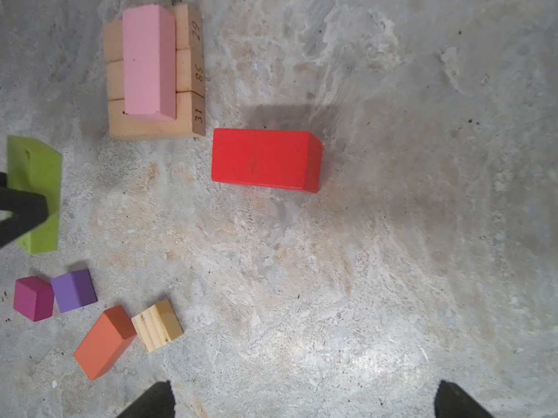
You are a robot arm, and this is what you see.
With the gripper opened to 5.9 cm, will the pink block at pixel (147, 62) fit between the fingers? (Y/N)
Y
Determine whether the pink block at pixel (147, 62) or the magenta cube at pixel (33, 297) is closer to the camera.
The pink block
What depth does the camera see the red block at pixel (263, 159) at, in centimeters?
15.8 cm
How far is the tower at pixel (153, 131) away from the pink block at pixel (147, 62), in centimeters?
4.1 cm
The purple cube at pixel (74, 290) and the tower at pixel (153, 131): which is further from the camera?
The purple cube
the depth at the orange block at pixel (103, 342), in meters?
0.234 m
